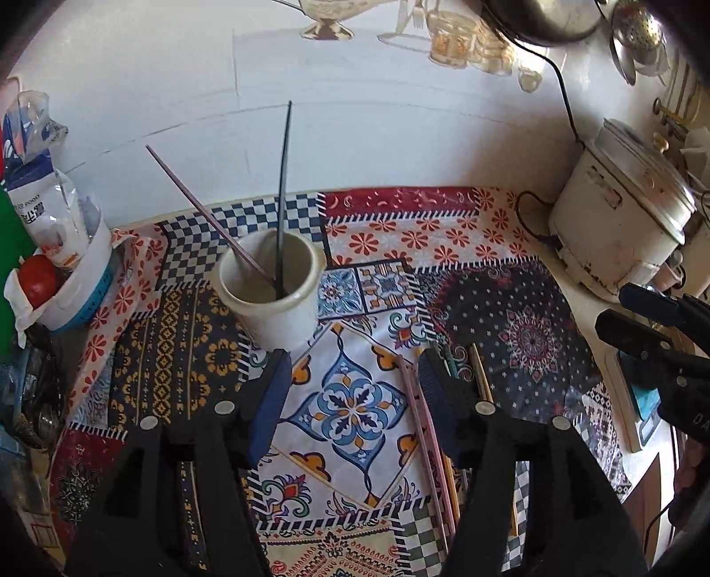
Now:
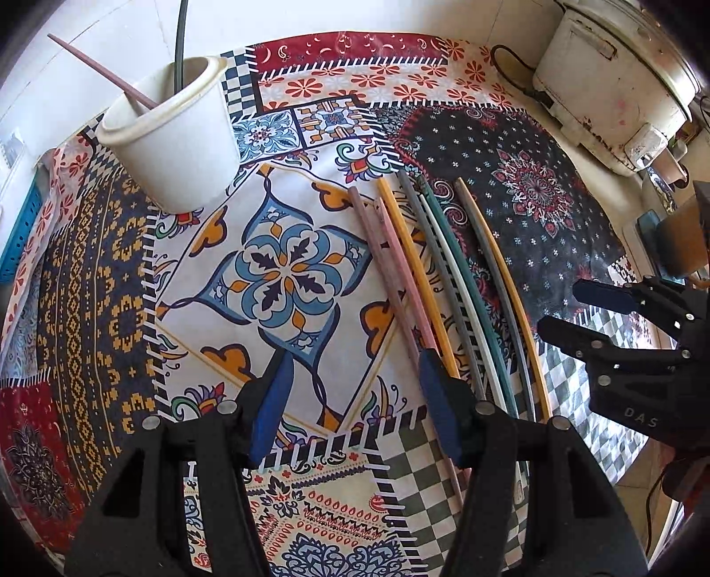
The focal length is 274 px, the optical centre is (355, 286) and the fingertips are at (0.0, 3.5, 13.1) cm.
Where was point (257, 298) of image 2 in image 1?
[332, 426]
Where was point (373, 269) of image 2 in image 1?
[408, 413]
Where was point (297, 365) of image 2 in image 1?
[355, 468]
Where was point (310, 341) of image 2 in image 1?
[365, 455]
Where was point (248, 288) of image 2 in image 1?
[326, 418]
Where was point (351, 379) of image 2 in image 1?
[387, 478]
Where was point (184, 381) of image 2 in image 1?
[274, 470]
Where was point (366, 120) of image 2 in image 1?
[411, 287]
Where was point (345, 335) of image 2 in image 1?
[386, 452]
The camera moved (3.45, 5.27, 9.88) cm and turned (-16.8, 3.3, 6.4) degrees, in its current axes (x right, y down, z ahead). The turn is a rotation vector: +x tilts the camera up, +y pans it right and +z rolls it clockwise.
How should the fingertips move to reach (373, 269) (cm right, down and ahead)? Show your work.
Match in image 1: (408, 413)
Lens distortion: too large to triangulate
Depth by eye ≈ 16.8 cm
Right of the camera = (x - centre x) · depth / focal length = (373 - 355) · 16.8 / 274 = 1.1 cm
Down from the camera = (y - centre y) · depth / focal length = (269 - 286) · 16.8 / 274 = -1.0 cm
From the fingertips = (right, down, depth) - fingertips = (1.1, -1.0, 16.8) - (0.0, 3.5, 13.1) = (1.1, -4.5, 3.7) cm
Between the fingers? no
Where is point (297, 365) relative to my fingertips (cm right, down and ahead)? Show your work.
Match in image 1: (355, 468)
Lens distortion: too large to triangulate
Depth by eye ≈ 14.5 cm
Right of the camera ≈ -3.3 cm
Down from the camera ≈ 4.4 cm
From the fingertips = (right, down, depth) - fingertips = (-3.3, 4.4, 14.5) - (0.0, 3.5, 13.1) = (-3.3, 0.9, 1.4) cm
Between the fingers? maybe
